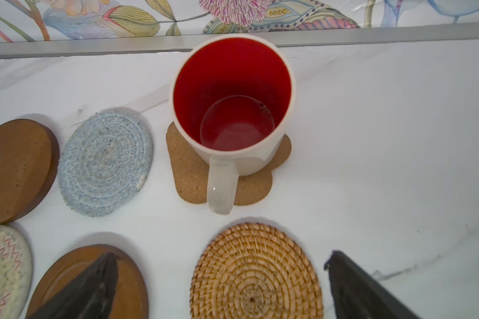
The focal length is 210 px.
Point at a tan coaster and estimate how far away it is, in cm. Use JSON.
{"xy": [254, 288], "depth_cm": 17.4}
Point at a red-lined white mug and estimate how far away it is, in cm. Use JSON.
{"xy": [231, 97], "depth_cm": 21.7}
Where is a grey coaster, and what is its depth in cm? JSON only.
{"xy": [105, 159], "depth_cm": 22.5}
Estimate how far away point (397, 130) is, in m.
0.20
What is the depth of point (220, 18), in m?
0.28
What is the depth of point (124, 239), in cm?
20.5
